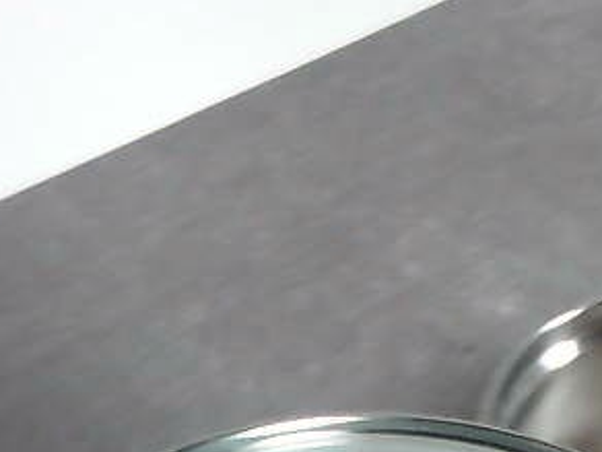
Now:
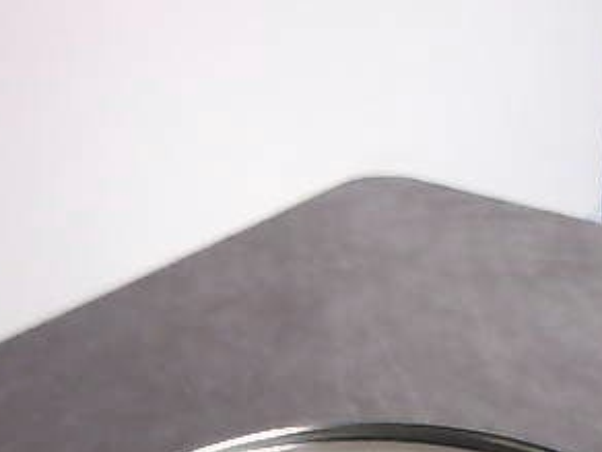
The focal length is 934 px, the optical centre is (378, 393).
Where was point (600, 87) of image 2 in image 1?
out of view
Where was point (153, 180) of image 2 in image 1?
out of view
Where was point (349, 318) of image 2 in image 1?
out of view
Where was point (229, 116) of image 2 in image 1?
out of view
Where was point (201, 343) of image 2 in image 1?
[536, 59]
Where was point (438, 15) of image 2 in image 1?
out of view
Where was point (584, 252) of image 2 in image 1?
out of view
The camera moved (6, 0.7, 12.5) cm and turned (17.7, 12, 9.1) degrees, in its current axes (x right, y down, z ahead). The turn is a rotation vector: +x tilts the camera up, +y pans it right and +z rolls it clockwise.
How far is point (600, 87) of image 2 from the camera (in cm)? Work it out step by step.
Same point in image 1: out of view, so can't triangulate
Depth by eye ≈ 131.2 cm
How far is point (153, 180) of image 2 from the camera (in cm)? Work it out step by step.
Same point in image 1: out of view, so can't triangulate
Depth by eye ≈ 69.7 cm
